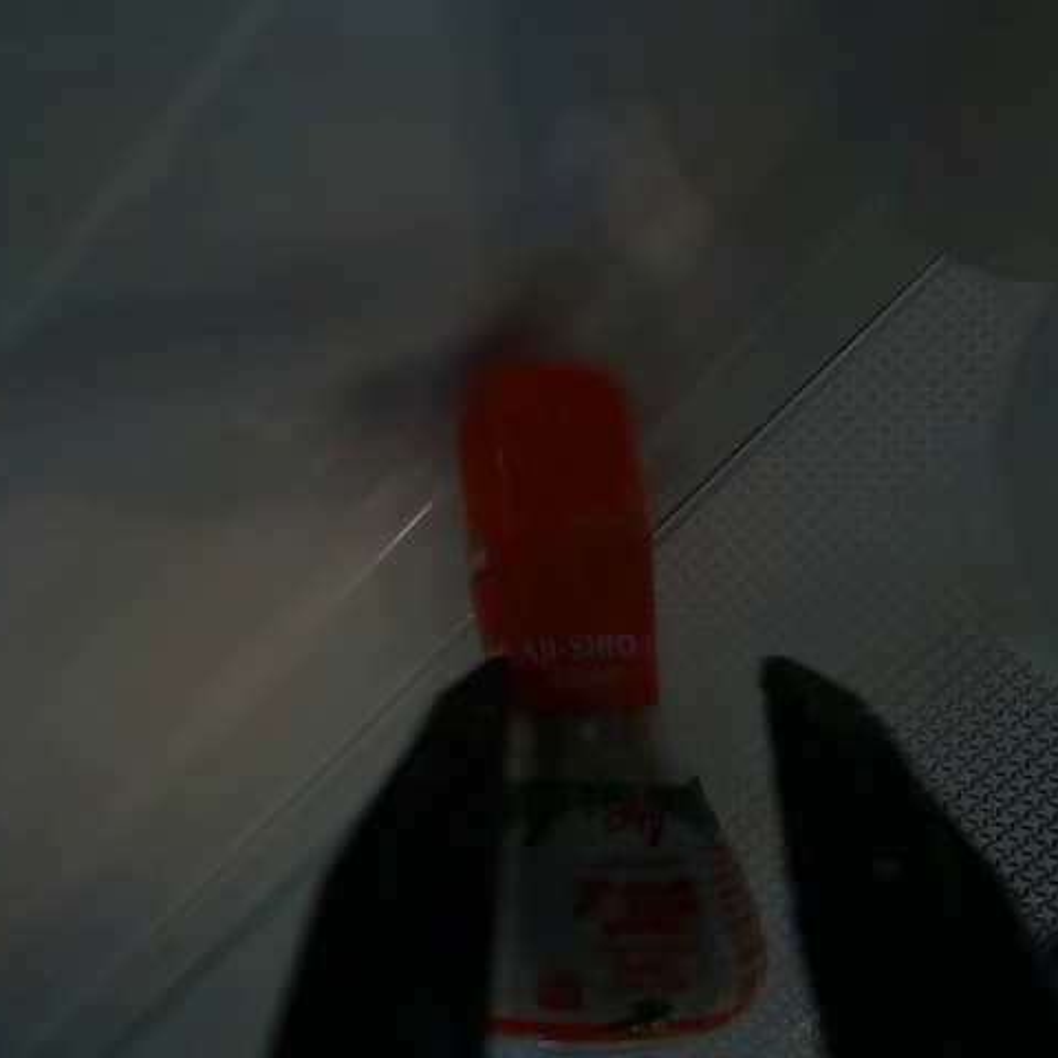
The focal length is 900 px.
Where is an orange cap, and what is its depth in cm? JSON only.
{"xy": [556, 501], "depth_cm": 11.8}
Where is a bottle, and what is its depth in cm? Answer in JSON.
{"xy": [629, 942], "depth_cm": 9.7}
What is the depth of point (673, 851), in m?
0.10
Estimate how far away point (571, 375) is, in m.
0.12
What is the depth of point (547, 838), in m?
0.10
